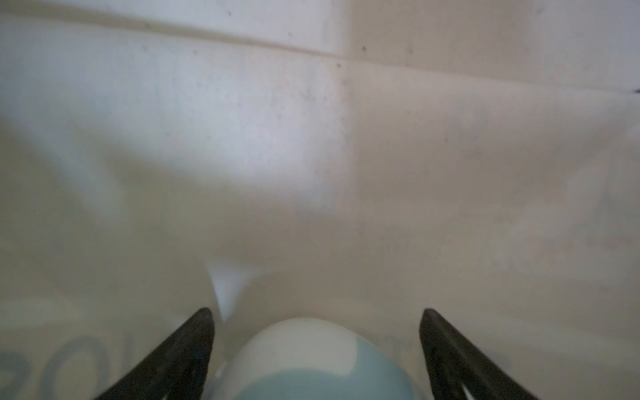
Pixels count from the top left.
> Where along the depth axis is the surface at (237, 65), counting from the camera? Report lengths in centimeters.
Looks like 7.6 centimeters.
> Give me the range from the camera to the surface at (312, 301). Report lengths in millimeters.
Around 114 millimeters.
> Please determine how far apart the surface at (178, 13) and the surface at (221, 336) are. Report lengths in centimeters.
Straight line: 12.5 centimeters.
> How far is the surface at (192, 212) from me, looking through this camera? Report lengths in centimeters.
Roughly 9.1 centimeters.
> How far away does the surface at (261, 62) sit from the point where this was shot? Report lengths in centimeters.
7.7 centimeters or so.
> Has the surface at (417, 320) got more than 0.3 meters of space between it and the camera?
Nope.
